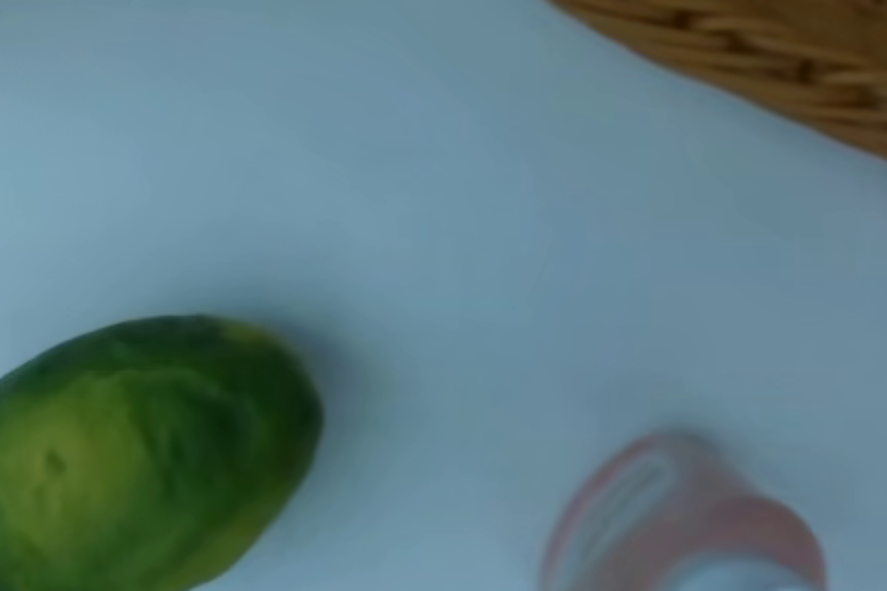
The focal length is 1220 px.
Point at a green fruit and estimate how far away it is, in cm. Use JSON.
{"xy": [126, 470], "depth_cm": 24.7}
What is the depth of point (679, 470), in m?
0.26
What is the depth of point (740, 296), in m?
0.28
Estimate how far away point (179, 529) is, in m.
0.25
